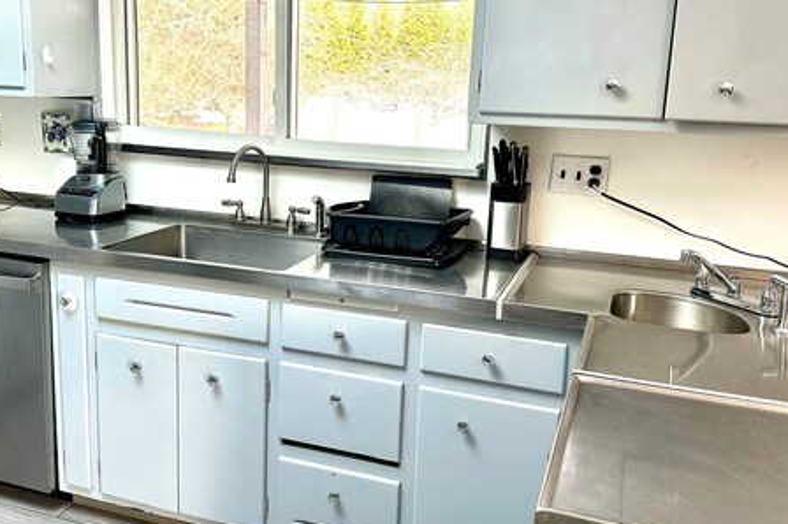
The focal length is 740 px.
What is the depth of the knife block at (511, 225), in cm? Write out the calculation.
Endpoints: (509, 183), (505, 259)
Actual size ≈ 22.4 cm
Size in pixels = √((509 - 505)² + (259 - 183)²) = 76 px
Depth = focal length · actual size / size in pixels = 740 · 22.4 / 76 = 218.1 cm
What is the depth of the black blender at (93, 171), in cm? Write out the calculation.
Endpoints: (90, 119), (90, 221)
Actual size ≈ 35.9 cm
Size in pixels = 221 - 119 = 102 px
Depth = focal length · actual size / size in pixels = 740 · 35.9 / 102 = 260.5 cm
